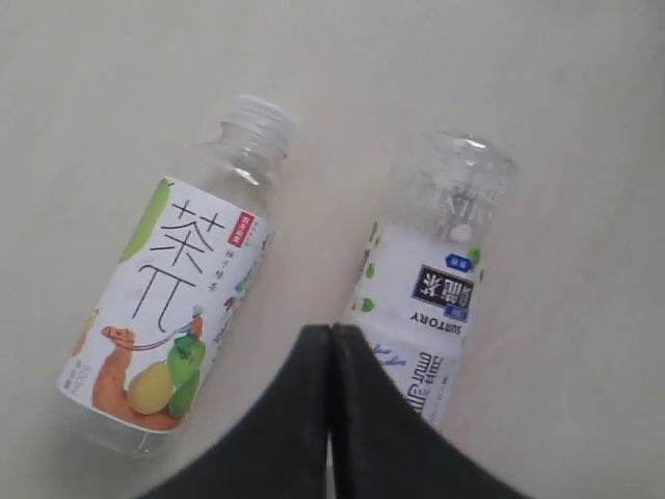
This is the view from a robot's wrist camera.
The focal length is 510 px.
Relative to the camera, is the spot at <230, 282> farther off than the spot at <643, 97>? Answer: no
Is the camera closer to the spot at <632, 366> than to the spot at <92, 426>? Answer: no
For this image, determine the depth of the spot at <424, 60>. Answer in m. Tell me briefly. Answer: 0.318 m, roughly.
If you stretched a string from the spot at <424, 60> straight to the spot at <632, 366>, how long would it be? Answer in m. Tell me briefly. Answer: approx 0.220 m
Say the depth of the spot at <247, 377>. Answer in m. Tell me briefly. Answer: That's 0.297 m.
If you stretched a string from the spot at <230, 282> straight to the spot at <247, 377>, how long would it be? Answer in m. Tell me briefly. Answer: About 0.078 m.
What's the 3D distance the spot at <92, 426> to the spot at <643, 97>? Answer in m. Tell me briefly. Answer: I'd say 0.357 m.
